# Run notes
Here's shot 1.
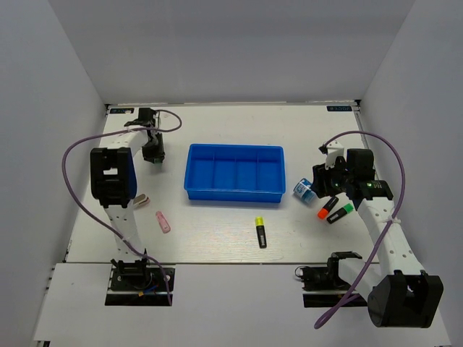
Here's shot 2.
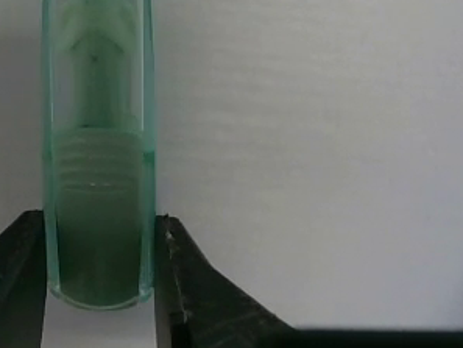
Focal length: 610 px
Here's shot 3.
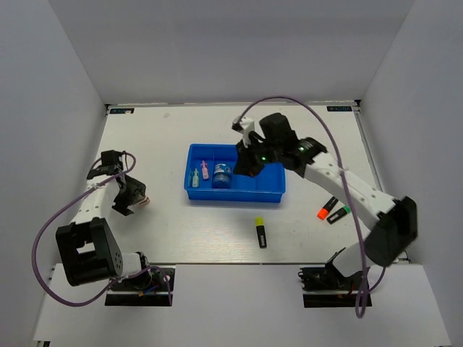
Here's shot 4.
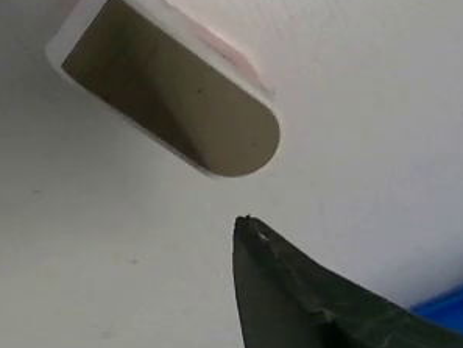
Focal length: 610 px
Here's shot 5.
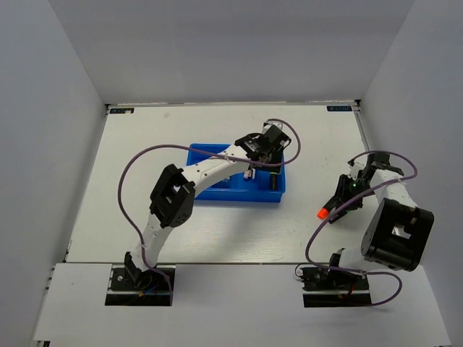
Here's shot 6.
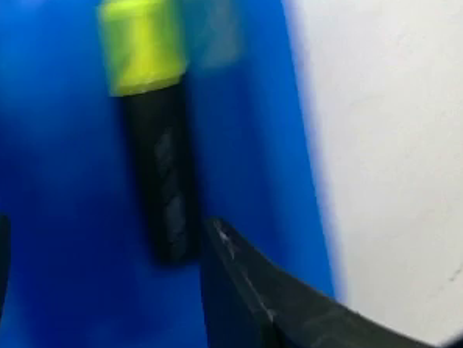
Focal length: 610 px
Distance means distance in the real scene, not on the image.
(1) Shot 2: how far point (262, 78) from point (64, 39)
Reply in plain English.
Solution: In the real scene, point (262, 78) and point (64, 39) are separated by 4.6 cm, point to point.
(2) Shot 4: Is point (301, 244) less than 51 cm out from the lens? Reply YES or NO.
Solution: YES
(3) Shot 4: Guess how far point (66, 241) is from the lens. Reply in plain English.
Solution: The distance between the lens and point (66, 241) is 21.8 cm.
